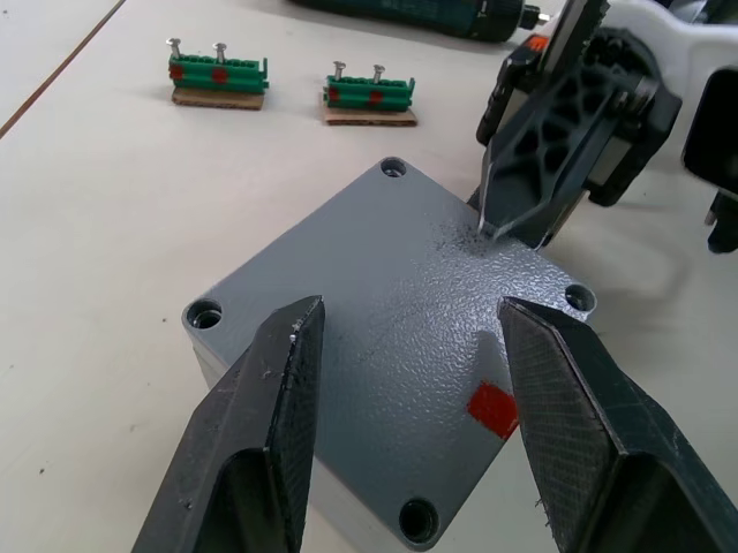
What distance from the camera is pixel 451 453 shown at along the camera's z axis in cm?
8.9

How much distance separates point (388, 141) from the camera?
237mm

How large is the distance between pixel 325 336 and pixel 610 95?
11.1cm

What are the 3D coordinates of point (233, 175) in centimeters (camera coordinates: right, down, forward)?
(-6.2, -4.5, 20.7)

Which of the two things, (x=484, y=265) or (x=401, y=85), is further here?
(x=401, y=85)

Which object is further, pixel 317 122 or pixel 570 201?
pixel 317 122

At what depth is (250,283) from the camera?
10.6 cm

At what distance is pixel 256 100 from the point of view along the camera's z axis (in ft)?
0.765

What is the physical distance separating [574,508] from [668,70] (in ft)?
0.506

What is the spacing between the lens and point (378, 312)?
10.6 cm

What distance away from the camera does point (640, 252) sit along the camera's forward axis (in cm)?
22.1

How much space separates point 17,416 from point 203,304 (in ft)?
0.282

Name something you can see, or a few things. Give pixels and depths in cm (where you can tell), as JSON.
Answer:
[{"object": "lid", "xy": [391, 346], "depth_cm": 10.1}, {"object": "electric screwdriver", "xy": [434, 15]}]

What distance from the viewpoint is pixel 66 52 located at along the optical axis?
239 mm

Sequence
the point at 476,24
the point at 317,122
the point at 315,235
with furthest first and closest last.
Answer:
the point at 476,24
the point at 317,122
the point at 315,235

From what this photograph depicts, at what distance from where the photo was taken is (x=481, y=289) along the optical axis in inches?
4.49

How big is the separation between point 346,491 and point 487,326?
0.048 m

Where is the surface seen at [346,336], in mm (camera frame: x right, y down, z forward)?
(-5, 14, 102)
